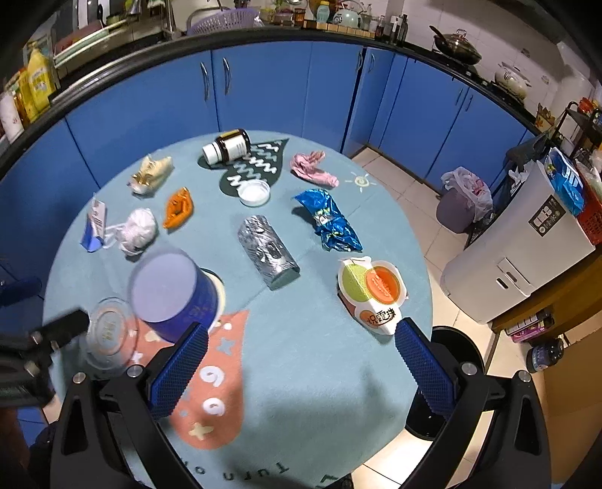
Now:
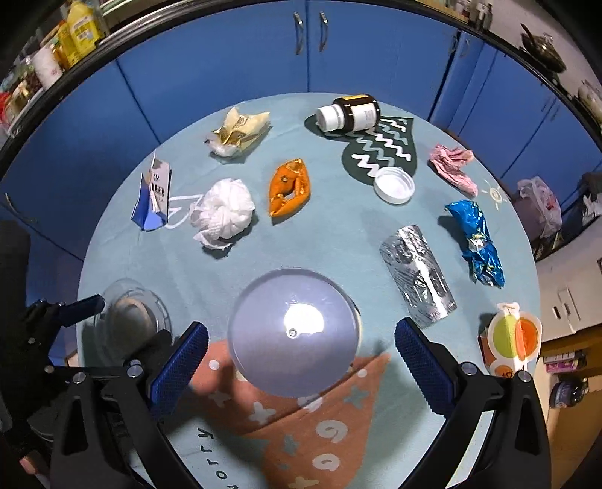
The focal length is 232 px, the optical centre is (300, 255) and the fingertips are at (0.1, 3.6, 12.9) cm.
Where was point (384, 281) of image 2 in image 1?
[243, 260]
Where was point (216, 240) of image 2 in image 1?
[133, 249]
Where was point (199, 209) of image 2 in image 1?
[121, 229]
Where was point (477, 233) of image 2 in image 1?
[319, 210]
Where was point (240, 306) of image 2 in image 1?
[135, 279]
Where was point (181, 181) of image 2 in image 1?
[114, 216]
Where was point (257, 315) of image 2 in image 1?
[143, 282]
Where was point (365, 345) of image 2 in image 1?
[228, 304]
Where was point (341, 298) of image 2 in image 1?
[190, 262]
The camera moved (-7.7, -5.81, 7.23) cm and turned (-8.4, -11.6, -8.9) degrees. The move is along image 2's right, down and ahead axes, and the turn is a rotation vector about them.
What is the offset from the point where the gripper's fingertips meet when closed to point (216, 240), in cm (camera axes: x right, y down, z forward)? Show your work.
Same point in image 1: (133, 249)
Lens distortion: too large to triangulate
Depth by eye ≈ 18.4 cm
Right of the camera ≈ -7.0 cm
Down from the camera ≈ -1.3 cm
Offset = (right, down, depth) - fingertips = (-7.0, -1.3, 18.4) - (0.1, 3.6, 12.9) = (-7.1, -4.9, 5.5) cm
Between the fingers? no
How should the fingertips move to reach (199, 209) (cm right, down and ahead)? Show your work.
Same point in image 1: (121, 229)
Lens distortion: too large to triangulate
Depth by eye ≈ 17.3 cm
Right of the camera ≈ -8.2 cm
Down from the camera ≈ -3.7 cm
Offset = (right, down, depth) - fingertips = (-8.2, -3.7, 17.3) - (0.1, 3.6, 12.9) = (-8.3, -7.3, 4.4) cm
Between the fingers? no
